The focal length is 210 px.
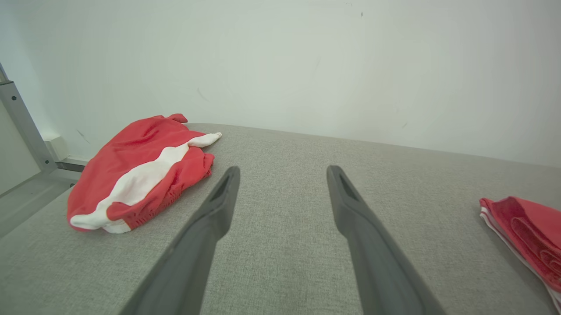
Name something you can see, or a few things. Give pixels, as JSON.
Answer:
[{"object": "metal frame post", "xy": [21, 127]}, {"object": "jersey", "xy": [526, 219]}]

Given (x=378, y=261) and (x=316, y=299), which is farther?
(x=316, y=299)

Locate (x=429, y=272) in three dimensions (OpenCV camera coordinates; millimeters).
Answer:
(141, 100, 200)

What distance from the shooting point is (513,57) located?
0.480 meters

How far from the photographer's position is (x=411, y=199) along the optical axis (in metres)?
0.279

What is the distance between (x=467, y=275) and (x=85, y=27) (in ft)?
3.077

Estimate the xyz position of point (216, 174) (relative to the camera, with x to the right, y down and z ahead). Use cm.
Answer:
(-9.1, 1.0, 30.3)

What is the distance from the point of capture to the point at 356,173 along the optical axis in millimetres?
322

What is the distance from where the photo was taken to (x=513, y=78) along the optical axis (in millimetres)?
501

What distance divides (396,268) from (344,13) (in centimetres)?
57.8

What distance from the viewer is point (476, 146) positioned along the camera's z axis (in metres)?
0.594

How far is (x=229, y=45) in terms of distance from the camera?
1.773 ft

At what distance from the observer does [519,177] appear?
14.59 inches

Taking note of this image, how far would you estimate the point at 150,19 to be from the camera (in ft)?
1.734

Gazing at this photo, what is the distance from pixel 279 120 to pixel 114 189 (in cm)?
45.8

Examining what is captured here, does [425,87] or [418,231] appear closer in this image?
[418,231]

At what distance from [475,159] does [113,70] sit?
3.071 feet

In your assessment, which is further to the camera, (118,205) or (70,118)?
(70,118)
